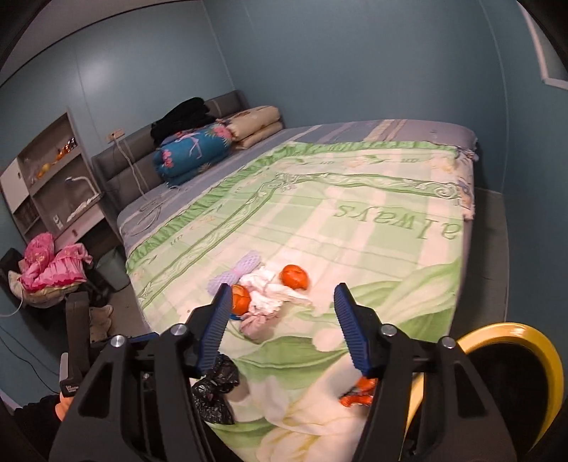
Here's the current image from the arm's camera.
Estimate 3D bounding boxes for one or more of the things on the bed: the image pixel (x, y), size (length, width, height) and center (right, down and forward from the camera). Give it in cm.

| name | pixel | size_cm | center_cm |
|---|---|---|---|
| crumpled white tissue | [267, 297] | [13.1, 9.3, 5.1] | [-3.4, 11.6, 40.3] |

